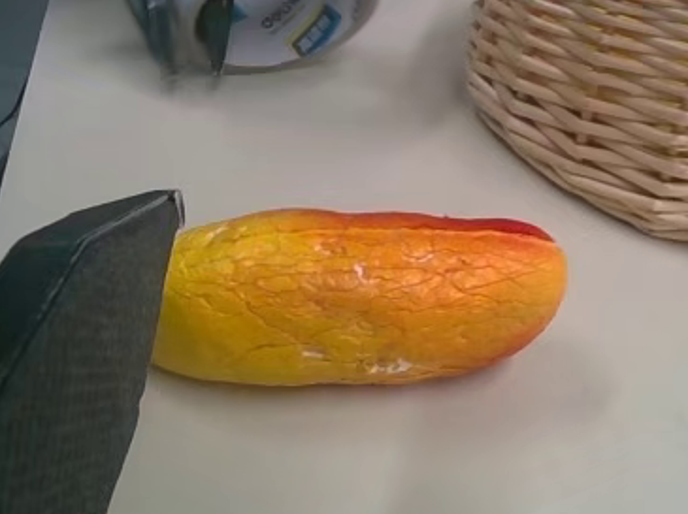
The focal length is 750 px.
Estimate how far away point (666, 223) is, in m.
0.270
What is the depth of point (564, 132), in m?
0.288
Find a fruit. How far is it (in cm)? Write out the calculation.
Location: (278, 296)
Edge pixels: (359, 215), (359, 383)
Apparent span = 383 - 215 = 168 px
Real span ~ 4.2 cm
Depth = focal length * real span / apparent span = 750 * 4.2 / 168 = 18.8 cm
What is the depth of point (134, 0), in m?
0.324
